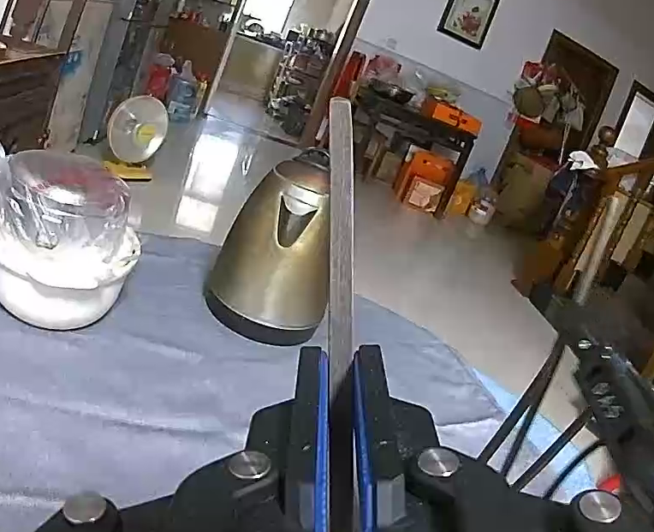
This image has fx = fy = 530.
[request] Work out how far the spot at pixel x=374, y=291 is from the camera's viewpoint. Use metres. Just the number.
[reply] 2.42
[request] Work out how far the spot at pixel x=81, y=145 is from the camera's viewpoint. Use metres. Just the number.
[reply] 2.58
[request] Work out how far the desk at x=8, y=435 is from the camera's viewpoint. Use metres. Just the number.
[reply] 0.35
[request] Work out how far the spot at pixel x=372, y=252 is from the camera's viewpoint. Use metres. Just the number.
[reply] 2.86
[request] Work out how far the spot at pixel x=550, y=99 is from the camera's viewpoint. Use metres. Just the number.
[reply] 4.67
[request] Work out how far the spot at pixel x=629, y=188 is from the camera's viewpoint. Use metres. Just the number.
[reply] 2.88
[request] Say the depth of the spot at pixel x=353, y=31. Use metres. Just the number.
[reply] 4.24
